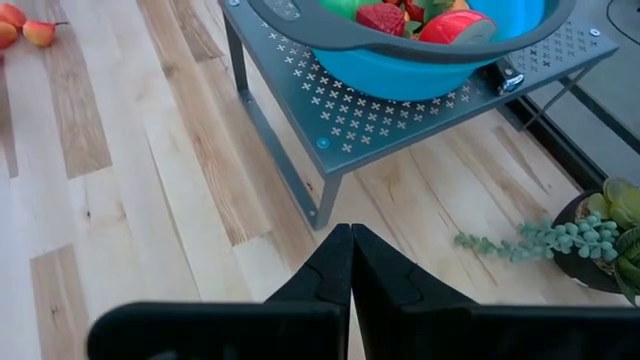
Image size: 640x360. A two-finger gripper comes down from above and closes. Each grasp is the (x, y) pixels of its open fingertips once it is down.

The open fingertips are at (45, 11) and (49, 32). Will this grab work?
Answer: No

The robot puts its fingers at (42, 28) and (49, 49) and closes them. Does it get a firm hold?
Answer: Yes

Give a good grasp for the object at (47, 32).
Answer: [[16, 40], [71, 27]]

